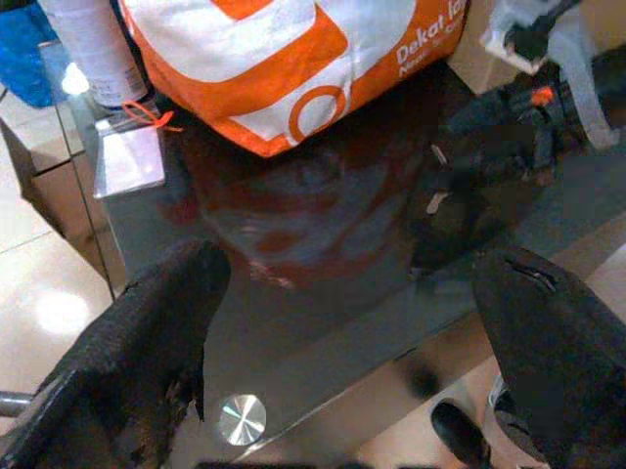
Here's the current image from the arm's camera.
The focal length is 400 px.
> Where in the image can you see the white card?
(132, 162)
